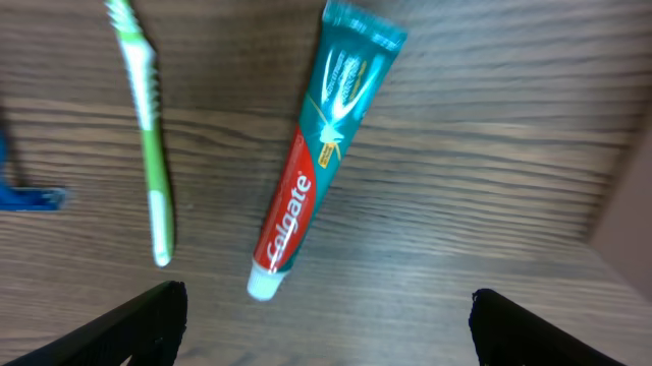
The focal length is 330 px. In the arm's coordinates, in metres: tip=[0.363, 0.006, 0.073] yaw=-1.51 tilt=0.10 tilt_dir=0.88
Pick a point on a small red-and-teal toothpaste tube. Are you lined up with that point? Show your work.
Small red-and-teal toothpaste tube: pixel (361, 41)
Spot straight below the gripper: (336, 191)
Gap right in the image ≈ 0.009 m
Gap up in the image ≈ 0.071 m
Image right, in the arm's axes = (cos(yaw), sin(yaw)) = (cos(-1.51), sin(-1.51)) = (0.061, -0.998)
Image up, in the arm's axes = (-sin(yaw), cos(yaw)) = (0.998, 0.061)
Move = gap right · image right + gap up · image up = 0.009 · (0.061, -0.998) + 0.071 · (0.998, 0.061) = (0.071, -0.005) m
Target = tip + move = (0.363, 0.006) + (0.071, -0.005) = (0.434, 0.001) m
Distance to move = √(0.071² + (-0.005)²) = 0.071 m
Lined up (within 0.02 m)? 0.071 ≥ 0.02, so no
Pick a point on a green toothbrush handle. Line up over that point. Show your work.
Green toothbrush handle: pixel (159, 197)
Spot straight below the gripper: (336, 191)
Gap right in the image ≈ -0.089 m
Gap up in the image ≈ -0.003 m
Image right, in the arm's axes = (cos(yaw), sin(yaw)) = (cos(-1.51), sin(-1.51)) = (0.061, -0.998)
Image up, in the arm's axes = (-sin(yaw), cos(yaw)) = (0.998, 0.061)
Move = gap right · image right + gap up · image up = -0.089 · (0.061, -0.998) + (-0.003) · (0.998, 0.061) = (-0.008, 0.089) m
Target = tip + move = (0.363, 0.006) + (-0.008, 0.089) = (0.355, 0.095) m
Distance to move = √((-0.008)² + 0.089²) = 0.089 m
Lined up already (within 0.02 m)? 0.089 ≥ 0.02, so no
